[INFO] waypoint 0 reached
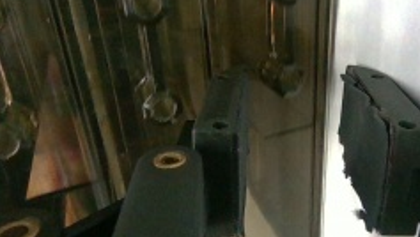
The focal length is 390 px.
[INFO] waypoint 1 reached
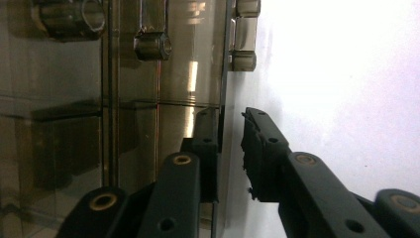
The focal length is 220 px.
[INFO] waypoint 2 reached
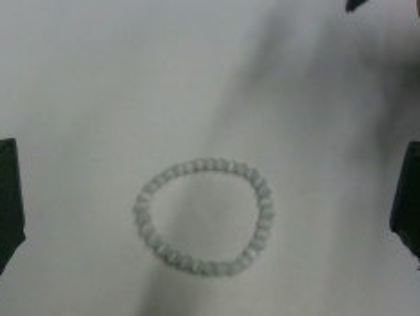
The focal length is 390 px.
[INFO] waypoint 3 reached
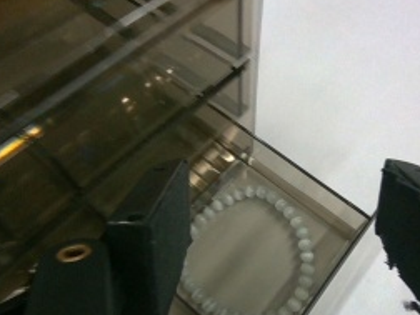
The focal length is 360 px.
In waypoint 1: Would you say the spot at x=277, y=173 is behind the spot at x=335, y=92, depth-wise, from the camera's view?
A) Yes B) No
B)
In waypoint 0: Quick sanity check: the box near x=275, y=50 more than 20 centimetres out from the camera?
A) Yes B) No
B)
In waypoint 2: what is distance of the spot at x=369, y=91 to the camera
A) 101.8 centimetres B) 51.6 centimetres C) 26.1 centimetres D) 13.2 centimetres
C)
